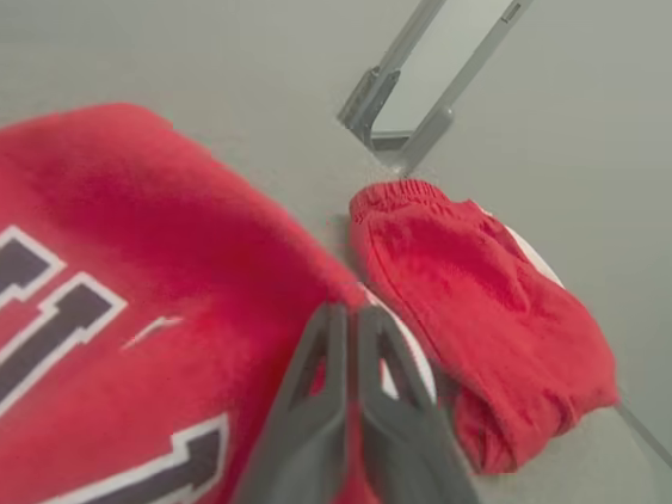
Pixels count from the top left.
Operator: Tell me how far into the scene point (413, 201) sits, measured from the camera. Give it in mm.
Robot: Approximately 323 millimetres.
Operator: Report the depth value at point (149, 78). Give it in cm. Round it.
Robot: That's 39 centimetres.
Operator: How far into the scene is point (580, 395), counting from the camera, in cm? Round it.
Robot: Roughly 29 centimetres.
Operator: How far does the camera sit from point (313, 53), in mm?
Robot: 978 millimetres.
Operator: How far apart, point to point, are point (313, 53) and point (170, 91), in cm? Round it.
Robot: The distance is about 64 centimetres.
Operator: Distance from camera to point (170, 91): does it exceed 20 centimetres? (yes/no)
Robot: Yes
